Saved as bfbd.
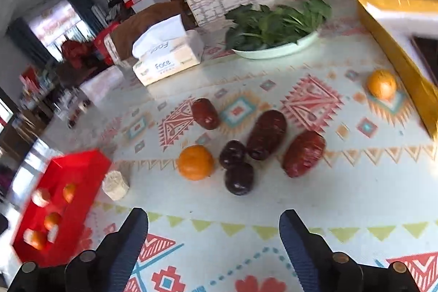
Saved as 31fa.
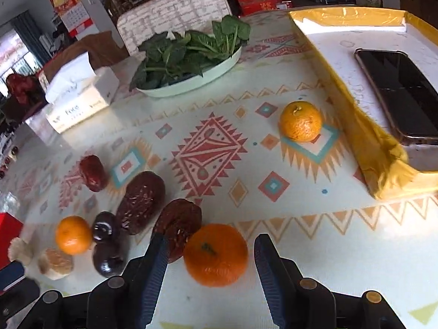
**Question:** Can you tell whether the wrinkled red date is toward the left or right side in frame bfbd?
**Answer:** right

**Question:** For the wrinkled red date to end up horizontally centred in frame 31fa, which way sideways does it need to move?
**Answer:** right

